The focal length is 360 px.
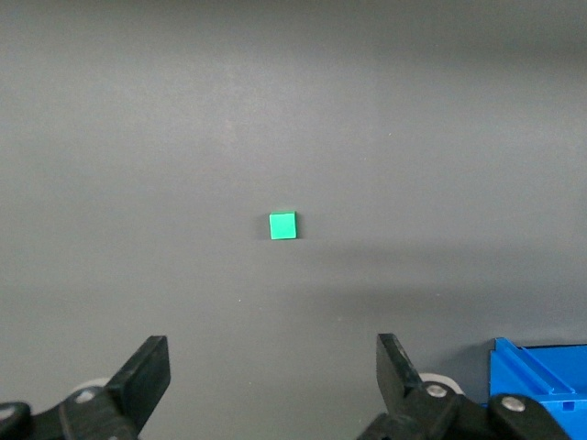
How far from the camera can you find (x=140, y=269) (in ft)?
1.818

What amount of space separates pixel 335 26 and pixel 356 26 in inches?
1.15

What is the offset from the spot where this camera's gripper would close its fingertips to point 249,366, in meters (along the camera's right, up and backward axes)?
(-0.065, -0.168, -0.410)

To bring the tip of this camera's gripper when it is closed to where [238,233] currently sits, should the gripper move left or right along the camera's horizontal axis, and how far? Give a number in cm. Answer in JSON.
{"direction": "left", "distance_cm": 7.7}

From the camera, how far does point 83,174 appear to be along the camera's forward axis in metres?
0.533

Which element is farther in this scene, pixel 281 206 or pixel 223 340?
pixel 223 340

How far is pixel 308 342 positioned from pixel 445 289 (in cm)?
22.8

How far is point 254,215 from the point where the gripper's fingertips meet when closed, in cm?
38.3

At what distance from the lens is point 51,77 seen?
512mm

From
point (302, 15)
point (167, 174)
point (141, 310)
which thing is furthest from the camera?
point (141, 310)

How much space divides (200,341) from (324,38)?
493 millimetres

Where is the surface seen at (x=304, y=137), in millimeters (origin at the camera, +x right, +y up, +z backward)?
(12, 125, -516)

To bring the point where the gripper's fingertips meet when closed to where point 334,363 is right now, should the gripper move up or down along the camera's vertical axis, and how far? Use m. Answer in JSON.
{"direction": "down", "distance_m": 0.162}

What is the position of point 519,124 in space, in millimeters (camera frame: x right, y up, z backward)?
(319, 143, -504)

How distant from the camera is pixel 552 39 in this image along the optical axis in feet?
1.592

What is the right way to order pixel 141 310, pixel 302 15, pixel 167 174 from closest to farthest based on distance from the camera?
pixel 302 15 < pixel 167 174 < pixel 141 310

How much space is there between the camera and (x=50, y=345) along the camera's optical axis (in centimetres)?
57.8

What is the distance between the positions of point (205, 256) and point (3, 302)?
1.125 ft

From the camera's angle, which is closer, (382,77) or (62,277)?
(382,77)

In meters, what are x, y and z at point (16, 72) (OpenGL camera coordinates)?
(-0.406, 0.219, -0.512)

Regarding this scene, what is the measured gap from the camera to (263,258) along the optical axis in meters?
0.546

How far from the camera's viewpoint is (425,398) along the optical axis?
10.2cm

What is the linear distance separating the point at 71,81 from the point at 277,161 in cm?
32.2

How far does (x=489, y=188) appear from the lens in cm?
51.9

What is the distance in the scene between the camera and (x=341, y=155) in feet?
1.700

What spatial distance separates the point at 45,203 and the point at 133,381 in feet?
1.786

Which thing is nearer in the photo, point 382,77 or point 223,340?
point 382,77
